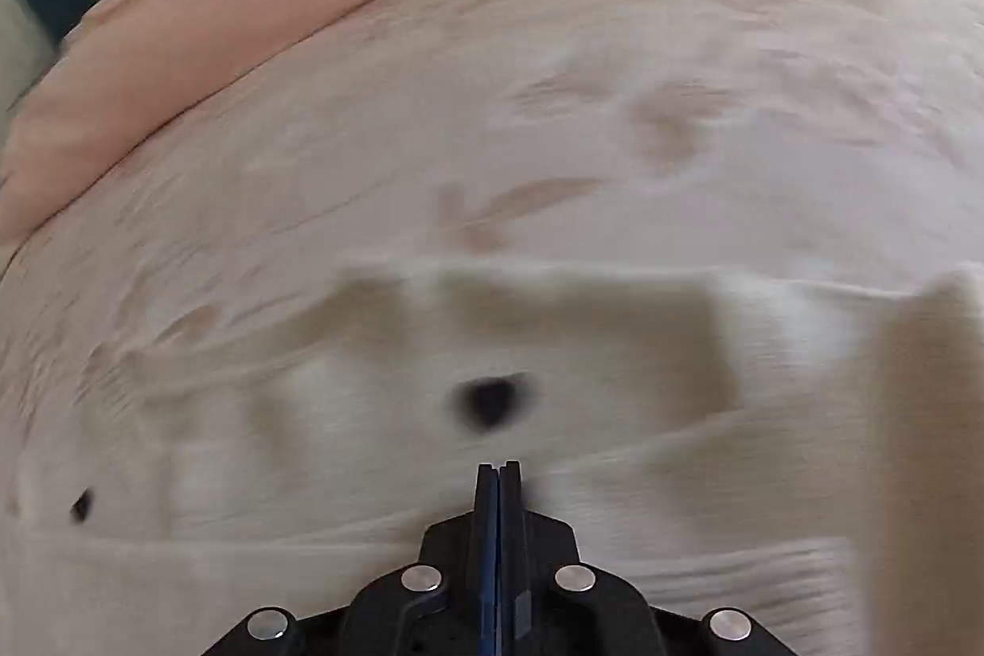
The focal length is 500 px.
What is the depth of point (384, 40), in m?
0.317
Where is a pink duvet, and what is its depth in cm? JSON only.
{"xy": [199, 9], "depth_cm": 33.2}
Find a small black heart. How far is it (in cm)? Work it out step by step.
Pixel: (491, 401)
Edges: (461, 408), (527, 399)
Apparent span = sqrt((527 - 461)^2 + (408 - 399)^2) = 67 px
Actual span: about 2.1 cm
Distance = focal length * actual span / apparent span = 500 * 2.1 / 67 = 15.7 cm
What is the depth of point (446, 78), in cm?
25.2
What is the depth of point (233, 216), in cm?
25.1
